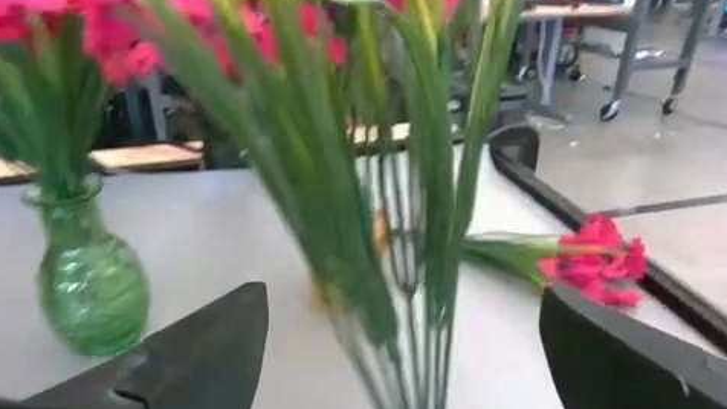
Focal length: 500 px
What is the remaining forward travel for the fingers to reach the green vase at (93, 290)? Measure in cm. No need to be exact. Answer in JSON.
=> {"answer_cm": 20}
What's the horizontal offset of the green vase at (93, 290) from the tool tip in this view? Measure in cm. No need to be exact. Answer in JSON. Use signs: + is right.
=> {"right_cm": -20}
